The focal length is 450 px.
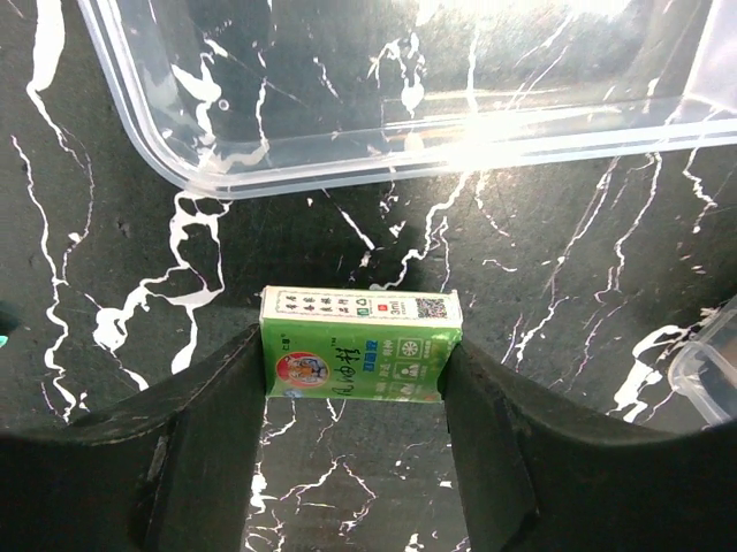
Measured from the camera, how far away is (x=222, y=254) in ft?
0.485

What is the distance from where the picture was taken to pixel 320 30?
0.370 feet

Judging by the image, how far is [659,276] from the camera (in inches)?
6.55

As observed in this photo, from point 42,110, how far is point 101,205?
0.029 meters

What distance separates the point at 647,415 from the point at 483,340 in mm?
105

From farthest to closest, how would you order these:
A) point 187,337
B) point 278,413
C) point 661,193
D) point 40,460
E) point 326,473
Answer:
point 326,473 → point 278,413 → point 187,337 → point 661,193 → point 40,460

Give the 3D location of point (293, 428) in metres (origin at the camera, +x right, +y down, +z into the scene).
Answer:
(-0.030, 0.066, 0.200)

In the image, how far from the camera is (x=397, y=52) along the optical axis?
11.7 centimetres

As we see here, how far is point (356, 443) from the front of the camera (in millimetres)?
210

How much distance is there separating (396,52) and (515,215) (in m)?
0.064

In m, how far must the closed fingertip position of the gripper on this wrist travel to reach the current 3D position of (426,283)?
0.033

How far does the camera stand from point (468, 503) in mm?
105

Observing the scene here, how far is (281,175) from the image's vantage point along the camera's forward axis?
133mm

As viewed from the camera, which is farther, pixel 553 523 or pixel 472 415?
pixel 472 415

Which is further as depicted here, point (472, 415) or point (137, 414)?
point (472, 415)

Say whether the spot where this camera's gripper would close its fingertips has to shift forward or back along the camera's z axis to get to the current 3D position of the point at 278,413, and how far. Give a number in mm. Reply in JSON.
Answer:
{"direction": "forward", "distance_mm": 45}

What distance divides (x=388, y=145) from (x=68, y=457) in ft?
0.357

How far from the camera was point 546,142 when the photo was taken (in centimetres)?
13.3

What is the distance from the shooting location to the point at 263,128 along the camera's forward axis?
12.5 centimetres

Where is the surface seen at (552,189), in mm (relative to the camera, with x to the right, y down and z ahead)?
(61, -29, 143)

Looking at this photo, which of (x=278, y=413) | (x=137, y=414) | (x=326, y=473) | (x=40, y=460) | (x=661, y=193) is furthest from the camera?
(x=326, y=473)

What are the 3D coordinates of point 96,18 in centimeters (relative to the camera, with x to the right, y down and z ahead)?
(-6.4, -6.3, 10.8)

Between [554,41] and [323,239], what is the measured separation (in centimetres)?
8.6

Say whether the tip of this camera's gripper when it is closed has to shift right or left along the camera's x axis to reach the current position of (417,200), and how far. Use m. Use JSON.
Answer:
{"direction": "right", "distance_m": 0.020}

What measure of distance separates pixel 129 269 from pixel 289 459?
0.386ft

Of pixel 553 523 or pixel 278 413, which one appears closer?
pixel 553 523

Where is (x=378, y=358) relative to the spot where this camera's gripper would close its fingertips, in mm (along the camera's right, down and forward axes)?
(7, 4, -18)
